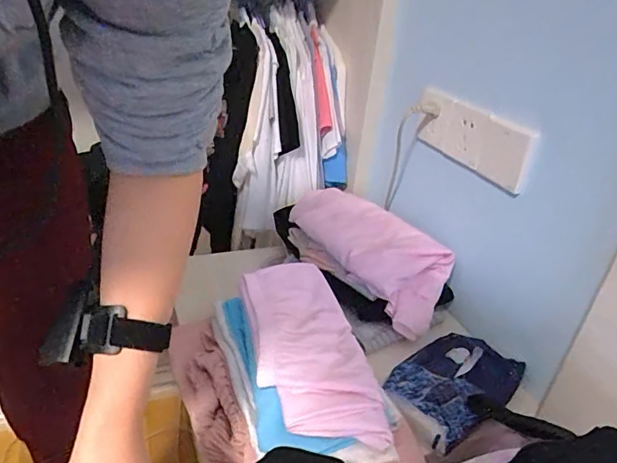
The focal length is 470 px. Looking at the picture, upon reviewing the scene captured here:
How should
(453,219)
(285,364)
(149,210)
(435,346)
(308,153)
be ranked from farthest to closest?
(308,153) > (453,219) > (435,346) > (285,364) > (149,210)

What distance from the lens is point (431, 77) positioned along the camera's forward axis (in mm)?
751

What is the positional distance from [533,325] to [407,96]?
0.42 m

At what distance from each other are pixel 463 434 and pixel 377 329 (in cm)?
19.1

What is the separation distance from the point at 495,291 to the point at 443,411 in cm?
21.2

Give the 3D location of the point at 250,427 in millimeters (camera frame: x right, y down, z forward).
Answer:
(-63, 214, 511)

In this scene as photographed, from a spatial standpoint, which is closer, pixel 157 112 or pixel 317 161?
pixel 157 112

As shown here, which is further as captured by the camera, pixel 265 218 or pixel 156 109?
pixel 265 218

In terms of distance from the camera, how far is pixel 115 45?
27.1 centimetres

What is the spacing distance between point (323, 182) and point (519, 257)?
0.47m

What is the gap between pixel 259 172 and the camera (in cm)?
95.3

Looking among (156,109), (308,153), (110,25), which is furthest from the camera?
(308,153)

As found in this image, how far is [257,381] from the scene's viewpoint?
528 millimetres

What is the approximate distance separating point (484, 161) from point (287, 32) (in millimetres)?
510

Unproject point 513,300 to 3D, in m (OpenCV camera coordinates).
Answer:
(0.296, 0.099, 0.674)

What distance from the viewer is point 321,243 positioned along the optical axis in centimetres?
79.7

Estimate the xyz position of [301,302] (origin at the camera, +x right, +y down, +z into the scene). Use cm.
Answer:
(-0.9, 9.7, 63.6)

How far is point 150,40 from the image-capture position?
0.885 feet

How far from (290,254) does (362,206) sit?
0.16 meters

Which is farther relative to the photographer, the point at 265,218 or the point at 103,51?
the point at 265,218

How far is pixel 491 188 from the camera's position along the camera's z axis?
26.91 inches

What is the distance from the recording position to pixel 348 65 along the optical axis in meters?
0.95

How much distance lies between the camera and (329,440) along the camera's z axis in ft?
1.60
